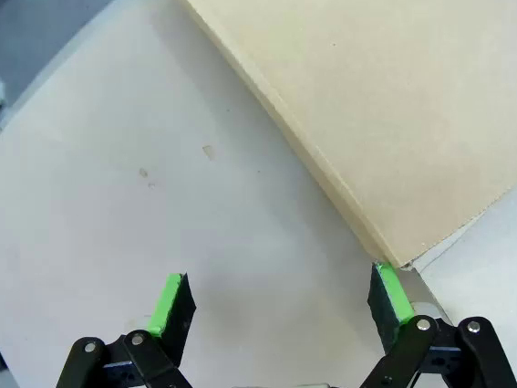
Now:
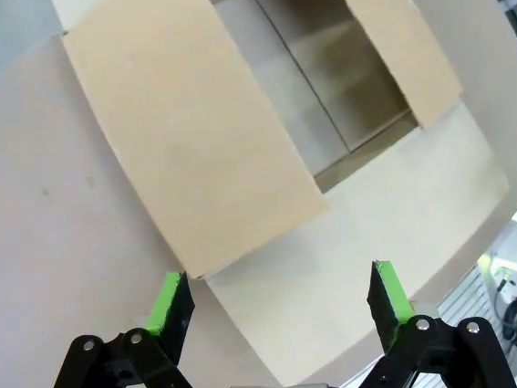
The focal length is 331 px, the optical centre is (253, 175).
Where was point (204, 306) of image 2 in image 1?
hidden
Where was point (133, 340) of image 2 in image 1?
on the gripper
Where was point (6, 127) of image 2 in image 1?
[93, 100]
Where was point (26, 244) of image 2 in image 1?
[118, 246]
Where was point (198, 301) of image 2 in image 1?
hidden
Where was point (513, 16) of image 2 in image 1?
out of view
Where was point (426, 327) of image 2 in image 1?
on the gripper
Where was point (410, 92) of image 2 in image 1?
out of view
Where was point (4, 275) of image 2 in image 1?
[87, 289]
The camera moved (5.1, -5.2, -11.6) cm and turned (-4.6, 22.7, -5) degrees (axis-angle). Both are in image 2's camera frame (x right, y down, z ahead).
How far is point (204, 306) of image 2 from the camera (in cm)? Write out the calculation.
In image 1: hidden, so can't triangulate
Estimated depth ≈ 35.9 cm
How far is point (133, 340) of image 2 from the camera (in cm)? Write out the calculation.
In image 1: it moves with the camera, so can't triangulate
Estimated depth ≈ 9.1 cm
